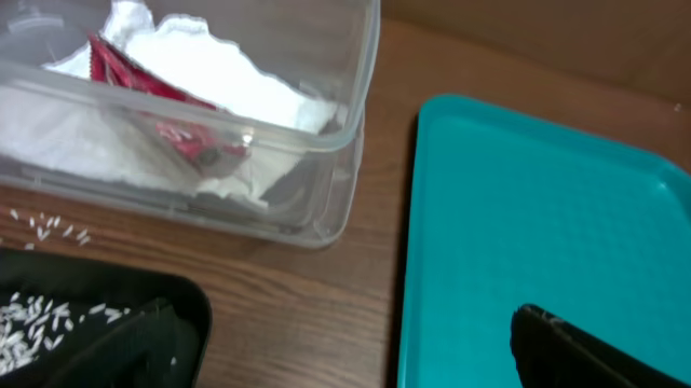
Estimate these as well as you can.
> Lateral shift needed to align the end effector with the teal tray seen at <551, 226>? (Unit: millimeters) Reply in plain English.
To be in line with the teal tray seen at <551, 226>, the fingertips should slide 174 mm right.
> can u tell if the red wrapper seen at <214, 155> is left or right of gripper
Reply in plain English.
Relative to the end effector, the red wrapper seen at <214, 155> falls on the left.
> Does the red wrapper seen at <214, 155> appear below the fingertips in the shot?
No.
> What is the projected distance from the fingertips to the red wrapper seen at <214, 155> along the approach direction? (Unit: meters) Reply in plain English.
The along-axis distance from the fingertips to the red wrapper seen at <214, 155> works out to 0.121 m.
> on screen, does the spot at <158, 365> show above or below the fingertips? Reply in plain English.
The spot at <158, 365> appears below the fingertips in the shot.
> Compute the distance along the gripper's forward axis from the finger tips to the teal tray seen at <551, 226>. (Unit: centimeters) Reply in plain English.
In the gripper's forward direction, the gap from the tips to the teal tray seen at <551, 226> measures 18.5 cm.
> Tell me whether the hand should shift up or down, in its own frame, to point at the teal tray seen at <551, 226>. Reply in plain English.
In the gripper's frame, pointing straight at the teal tray seen at <551, 226> requires the gripper to move down.
